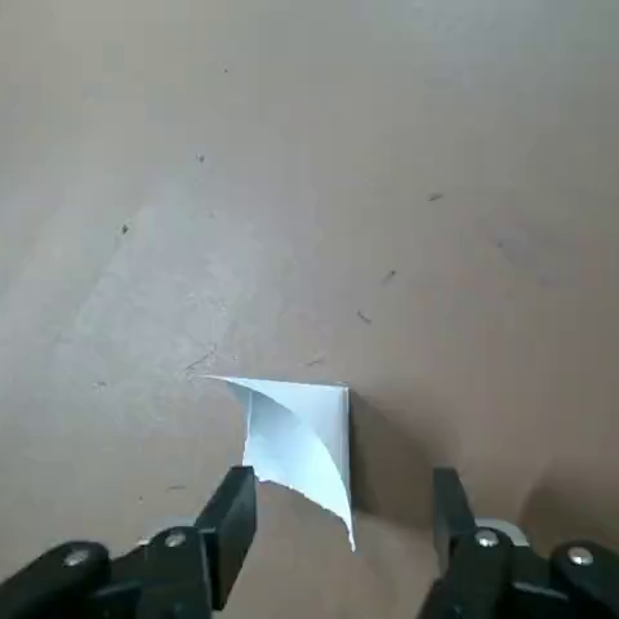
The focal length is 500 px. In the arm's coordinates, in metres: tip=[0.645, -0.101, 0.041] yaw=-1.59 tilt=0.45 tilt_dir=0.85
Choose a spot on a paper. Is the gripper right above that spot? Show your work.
Paper: at (317, 464)
Spot straight below the gripper: (382, 471)
Error right in the picture ≈ -0.022 m
Error up in the picture ≈ 0.003 m
Picture right, in the arm's axes = (cos(yaw), sin(yaw)) = (cos(-1.59), sin(-1.59)) = (-0.019, -1.000)
Picture up, in the arm's axes = (-sin(yaw), cos(yaw)) = (1.000, -0.019)
Move = error right × picture right + error up × picture up = -0.022 × (-0.019, -1.000) + 0.003 × (1.000, -0.019) = (0.003, 0.022) m
Target = tip + move = (0.645, -0.101) + (0.003, 0.022) = (0.648, -0.079) m
Distance to move = √(0.003² + 0.022²) = 0.022 m
Lined up (within 0.02 m)? 0.022 ≥ 0.02, so no
